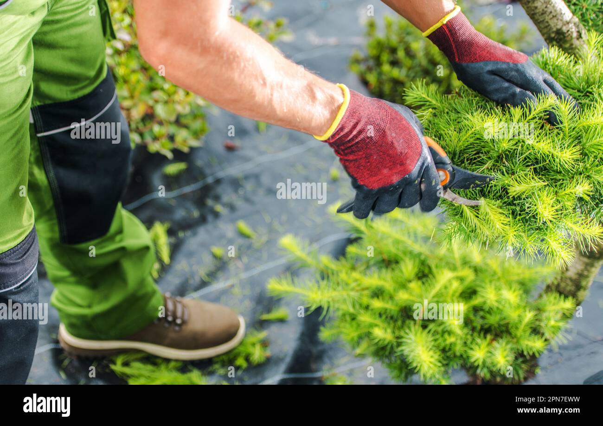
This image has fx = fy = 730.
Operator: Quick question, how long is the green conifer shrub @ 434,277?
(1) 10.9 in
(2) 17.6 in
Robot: 2
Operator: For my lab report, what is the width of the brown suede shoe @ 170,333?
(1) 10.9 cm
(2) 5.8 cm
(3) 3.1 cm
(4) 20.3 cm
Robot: 1
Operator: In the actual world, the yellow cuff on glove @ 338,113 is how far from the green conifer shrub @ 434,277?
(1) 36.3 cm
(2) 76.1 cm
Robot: 1
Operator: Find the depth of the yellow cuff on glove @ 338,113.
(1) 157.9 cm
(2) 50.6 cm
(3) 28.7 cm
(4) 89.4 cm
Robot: 4
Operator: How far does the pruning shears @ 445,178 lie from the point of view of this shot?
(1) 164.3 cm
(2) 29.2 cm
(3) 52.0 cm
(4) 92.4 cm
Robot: 4
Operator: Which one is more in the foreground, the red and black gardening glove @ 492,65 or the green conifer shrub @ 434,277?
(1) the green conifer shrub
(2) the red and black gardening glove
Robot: 2
